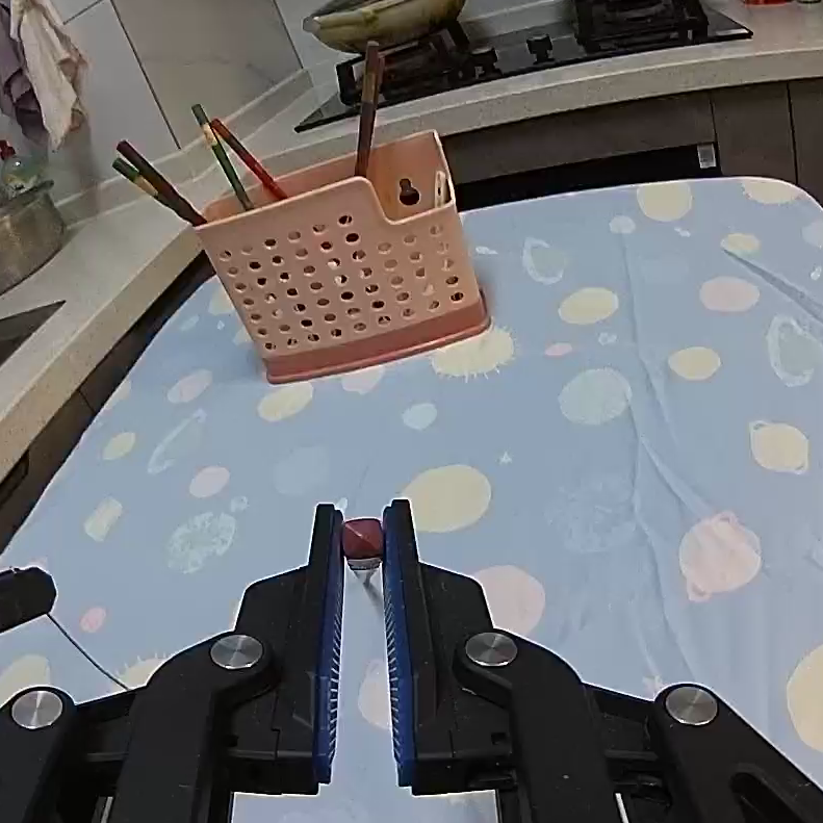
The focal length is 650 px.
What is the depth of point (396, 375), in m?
0.47
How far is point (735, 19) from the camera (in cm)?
84.3
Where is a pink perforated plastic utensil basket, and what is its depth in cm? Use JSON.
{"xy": [336, 284], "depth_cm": 46.3}
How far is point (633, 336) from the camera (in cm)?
41.2
